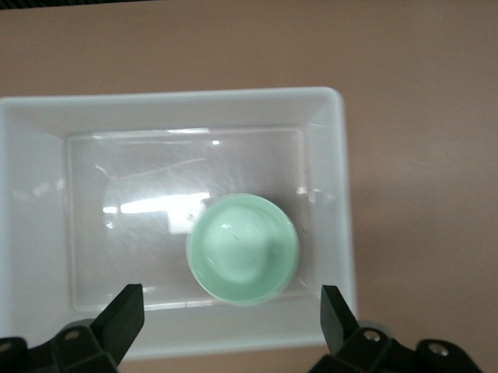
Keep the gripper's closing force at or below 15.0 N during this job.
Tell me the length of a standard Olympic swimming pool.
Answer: A standard Olympic swimming pool is 50 metres long.
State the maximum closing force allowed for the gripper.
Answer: The maximum closing force allowed is 15.0 N.
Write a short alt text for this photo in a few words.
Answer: Mint green bowl in a white bin
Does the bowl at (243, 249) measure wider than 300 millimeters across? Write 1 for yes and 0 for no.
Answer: 0
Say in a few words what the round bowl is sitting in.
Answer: A rectangular plastic bin
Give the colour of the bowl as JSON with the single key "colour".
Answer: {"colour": "light green"}
